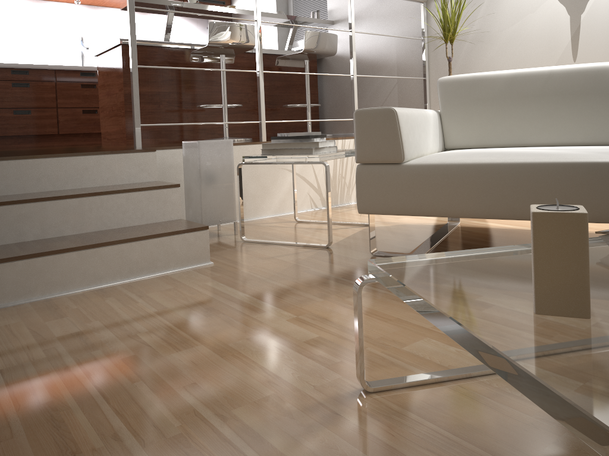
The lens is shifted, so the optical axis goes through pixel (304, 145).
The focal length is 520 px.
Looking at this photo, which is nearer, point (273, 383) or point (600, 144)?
point (273, 383)

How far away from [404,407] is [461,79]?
1738mm

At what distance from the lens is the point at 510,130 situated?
2.23m

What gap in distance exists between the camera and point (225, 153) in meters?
2.56

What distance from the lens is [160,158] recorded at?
2.69 meters

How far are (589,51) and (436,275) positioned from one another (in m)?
2.73

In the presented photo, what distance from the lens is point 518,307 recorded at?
2.34 ft

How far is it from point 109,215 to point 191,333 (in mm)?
887

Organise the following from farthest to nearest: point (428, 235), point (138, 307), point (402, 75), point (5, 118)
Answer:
point (5, 118)
point (402, 75)
point (428, 235)
point (138, 307)

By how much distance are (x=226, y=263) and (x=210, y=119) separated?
2.40 metres

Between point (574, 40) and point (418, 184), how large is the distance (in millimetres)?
1953

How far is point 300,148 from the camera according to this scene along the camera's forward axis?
2336 mm

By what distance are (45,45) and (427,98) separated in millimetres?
4161

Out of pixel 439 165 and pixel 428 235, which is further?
pixel 428 235

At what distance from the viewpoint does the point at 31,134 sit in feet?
16.4

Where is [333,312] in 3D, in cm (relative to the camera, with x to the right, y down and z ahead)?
(8, 46, 144)

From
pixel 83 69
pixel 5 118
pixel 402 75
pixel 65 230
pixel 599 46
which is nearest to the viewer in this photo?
pixel 65 230

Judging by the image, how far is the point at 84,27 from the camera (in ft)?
19.3

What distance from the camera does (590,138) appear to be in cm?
209

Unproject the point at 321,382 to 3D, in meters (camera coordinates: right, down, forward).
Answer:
(0.03, 0.48, 1.04)

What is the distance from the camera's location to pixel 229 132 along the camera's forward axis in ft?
14.4

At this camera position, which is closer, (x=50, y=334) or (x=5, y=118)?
(x=50, y=334)

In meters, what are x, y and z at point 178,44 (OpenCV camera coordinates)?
(-0.99, -0.79, 4.09)
